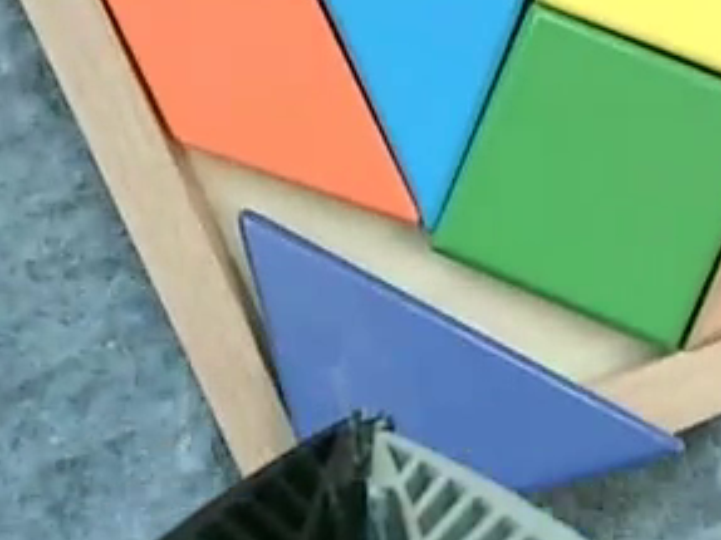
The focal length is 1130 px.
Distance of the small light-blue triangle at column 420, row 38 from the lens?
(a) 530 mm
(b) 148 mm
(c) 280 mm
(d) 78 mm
b
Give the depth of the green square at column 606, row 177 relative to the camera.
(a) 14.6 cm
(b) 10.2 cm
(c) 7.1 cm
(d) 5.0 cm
a
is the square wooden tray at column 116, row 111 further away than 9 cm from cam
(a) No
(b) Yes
b
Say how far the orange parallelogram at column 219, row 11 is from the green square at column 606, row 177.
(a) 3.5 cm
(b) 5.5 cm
b
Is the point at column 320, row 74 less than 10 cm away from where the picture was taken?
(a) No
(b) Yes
a
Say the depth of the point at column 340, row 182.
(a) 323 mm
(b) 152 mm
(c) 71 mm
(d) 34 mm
b
